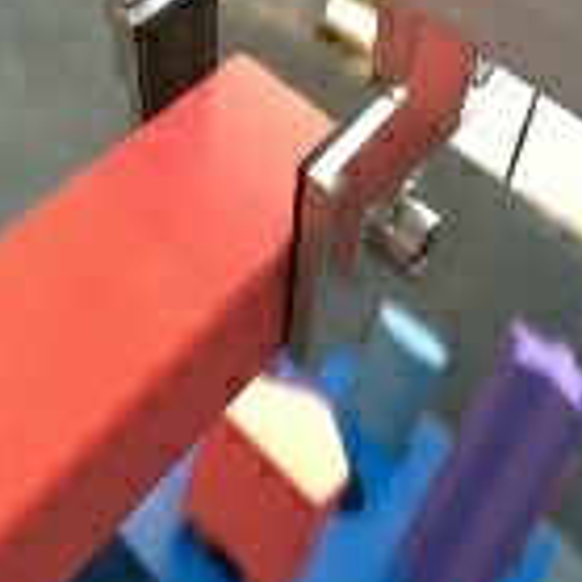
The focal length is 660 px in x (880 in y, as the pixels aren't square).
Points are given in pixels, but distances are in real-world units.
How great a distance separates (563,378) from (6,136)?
380 millimetres

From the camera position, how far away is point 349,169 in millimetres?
110

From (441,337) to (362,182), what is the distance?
0.455 m

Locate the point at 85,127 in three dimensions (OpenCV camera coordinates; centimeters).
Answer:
(-16.4, -9.8, 51.9)

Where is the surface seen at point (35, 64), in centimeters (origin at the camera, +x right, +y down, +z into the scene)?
(-19.4, -12.9, 49.0)

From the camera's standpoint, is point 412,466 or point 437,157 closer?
point 412,466

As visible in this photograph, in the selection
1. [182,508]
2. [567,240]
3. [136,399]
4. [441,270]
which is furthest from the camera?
[441,270]

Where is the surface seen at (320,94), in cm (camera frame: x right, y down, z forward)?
(2.5, -13.2, 61.1)

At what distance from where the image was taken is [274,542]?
242mm

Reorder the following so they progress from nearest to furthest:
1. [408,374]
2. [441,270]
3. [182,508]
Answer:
[182,508] < [408,374] < [441,270]

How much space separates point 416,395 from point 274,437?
5.66 inches

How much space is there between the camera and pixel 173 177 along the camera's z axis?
0.123 m

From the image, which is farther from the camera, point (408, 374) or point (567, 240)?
point (567, 240)

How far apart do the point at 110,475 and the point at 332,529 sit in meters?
0.227

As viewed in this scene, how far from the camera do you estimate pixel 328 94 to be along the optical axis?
0.607 meters

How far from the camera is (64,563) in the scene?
99mm

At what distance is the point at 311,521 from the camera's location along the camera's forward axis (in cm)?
23.4

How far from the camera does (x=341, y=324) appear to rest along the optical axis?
0.129 meters

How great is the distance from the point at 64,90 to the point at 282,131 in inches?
16.72

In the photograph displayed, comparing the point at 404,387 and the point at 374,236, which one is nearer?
the point at 374,236

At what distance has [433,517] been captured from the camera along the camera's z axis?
0.956 ft

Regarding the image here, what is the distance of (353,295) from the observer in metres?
0.126
